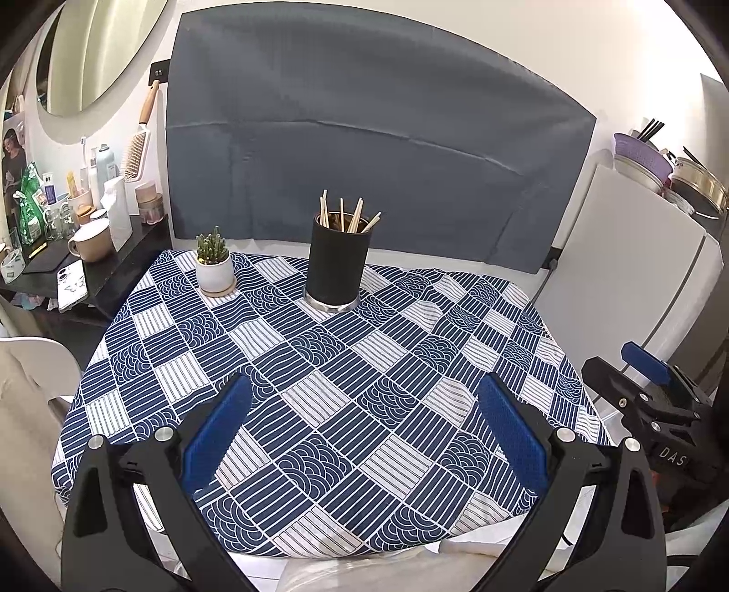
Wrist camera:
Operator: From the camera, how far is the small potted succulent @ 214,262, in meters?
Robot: 0.47
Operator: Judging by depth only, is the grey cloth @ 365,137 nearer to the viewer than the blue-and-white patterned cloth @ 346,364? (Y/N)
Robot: N
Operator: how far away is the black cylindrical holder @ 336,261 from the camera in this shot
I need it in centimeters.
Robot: 47
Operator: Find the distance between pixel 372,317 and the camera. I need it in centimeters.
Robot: 54
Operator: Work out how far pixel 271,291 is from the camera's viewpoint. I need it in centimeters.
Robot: 55
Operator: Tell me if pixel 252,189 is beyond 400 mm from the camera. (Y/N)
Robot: Y
